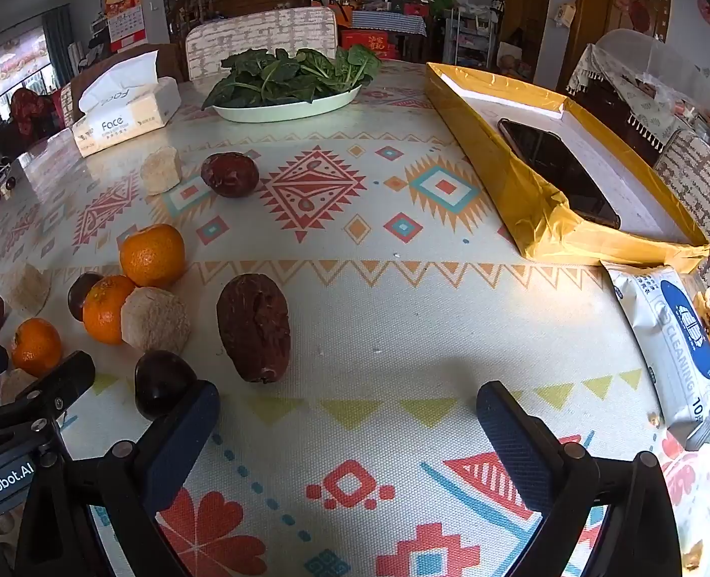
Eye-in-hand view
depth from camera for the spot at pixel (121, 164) That's 242 mm.
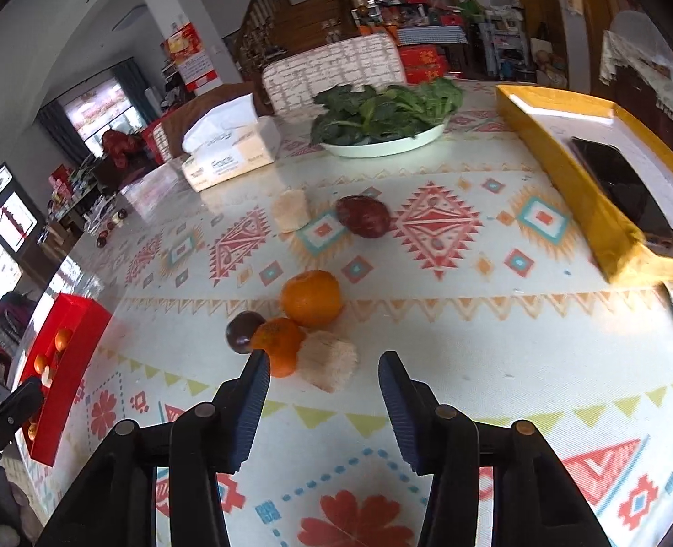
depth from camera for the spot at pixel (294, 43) That's 2747 mm.
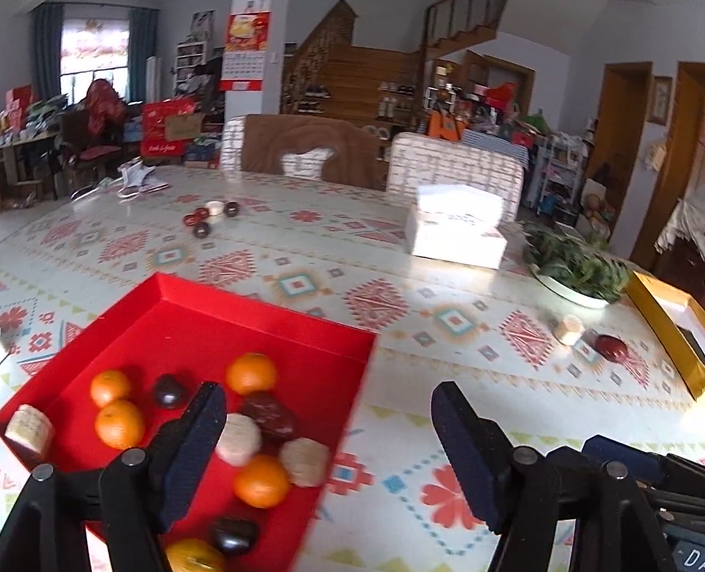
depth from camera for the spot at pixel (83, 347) That's 224 mm.
